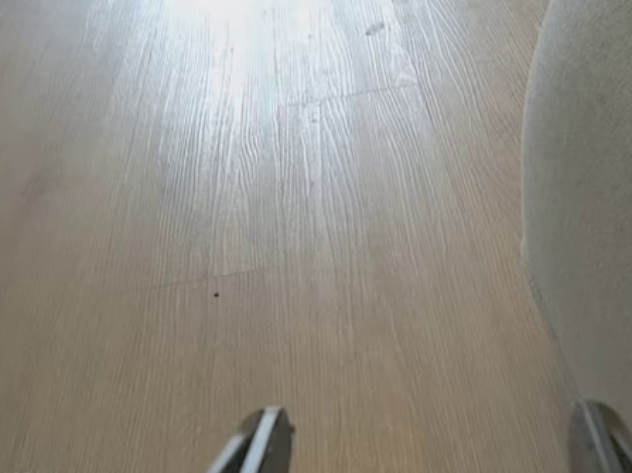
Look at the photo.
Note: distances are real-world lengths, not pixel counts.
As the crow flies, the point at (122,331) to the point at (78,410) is 8.8 centimeters.
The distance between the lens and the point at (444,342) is 57.5 centimeters.
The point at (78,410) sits 60.8 centimeters from the camera.
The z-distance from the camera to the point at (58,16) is 129.9 centimeters.
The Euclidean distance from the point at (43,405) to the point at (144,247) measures 20.0 centimeters.
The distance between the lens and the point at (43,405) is 62.0 centimeters.
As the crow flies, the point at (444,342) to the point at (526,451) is 12.4 centimeters.
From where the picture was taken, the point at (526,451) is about 47.9 centimeters away.
